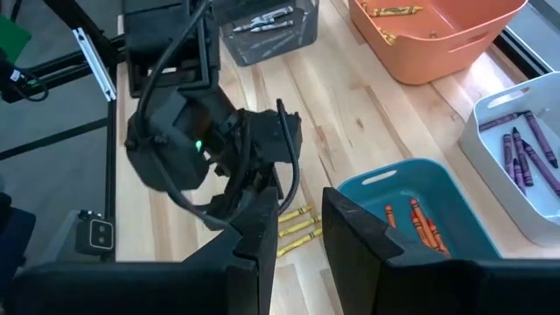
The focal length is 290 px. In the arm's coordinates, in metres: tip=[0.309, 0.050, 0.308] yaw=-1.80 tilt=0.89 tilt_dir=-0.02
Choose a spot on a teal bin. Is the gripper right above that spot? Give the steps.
Teal bin: pixel (416, 178)
Where the gripper would land: (343, 280)
Offset right in the image ≈ 0.110 m
Offset up in the image ≈ 0.119 m
Image right, in the arm's axes = (cos(yaw), sin(yaw)) = (cos(-1.80), sin(-1.80)) = (-0.227, -0.974)
Image up, in the arm's axes = (-sin(yaw), cos(yaw)) = (0.974, -0.227)
Move = offset right × image right + offset up × image up = 0.110 × (-0.227, -0.974) + 0.119 × (0.974, -0.227) = (0.091, -0.134) m
Goal = tip + move = (0.309, 0.050) + (0.091, -0.134) = (0.400, -0.084) m
Distance to move = √(0.091² + (-0.134)²) = 0.162 m
Lined up (within 0.02 m)? 0.162 ≥ 0.02, so no
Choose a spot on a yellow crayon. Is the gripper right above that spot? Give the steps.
Yellow crayon: pixel (306, 240)
Where the gripper would land: (343, 280)
Offset right in the image ≈ -0.046 m
Offset up in the image ≈ 0.054 m
Image right, in the arm's axes = (cos(yaw), sin(yaw)) = (cos(-1.80), sin(-1.80)) = (-0.227, -0.974)
Image up, in the arm's axes = (-sin(yaw), cos(yaw)) = (0.974, -0.227)
Move = offset right × image right + offset up × image up = -0.046 × (-0.227, -0.974) + 0.054 × (0.974, -0.227) = (0.063, 0.033) m
Goal = tip + move = (0.309, 0.050) + (0.063, 0.033) = (0.372, 0.083) m
Distance to move = √(0.063² + 0.033²) = 0.071 m
Lined up (within 0.02 m)? 0.071 ≥ 0.02, so no
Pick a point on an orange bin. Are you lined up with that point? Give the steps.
Orange bin: pixel (444, 47)
Where the gripper would land: (343, 280)
Offset right in the image ≈ 0.173 m
Offset up in the image ≈ 0.287 m
Image right, in the arm's axes = (cos(yaw), sin(yaw)) = (cos(-1.80), sin(-1.80)) = (-0.227, -0.974)
Image up, in the arm's axes = (-sin(yaw), cos(yaw)) = (0.974, -0.227)
Move = offset right × image right + offset up × image up = 0.173 × (-0.227, -0.974) + 0.287 × (0.974, -0.227) = (0.240, -0.234) m
Goal = tip + move = (0.309, 0.050) + (0.240, -0.234) = (0.549, -0.184) m
Distance to move = √(0.240² + (-0.234)²) = 0.335 m
Lined up (within 0.02 m)? 0.335 ≥ 0.02, so no
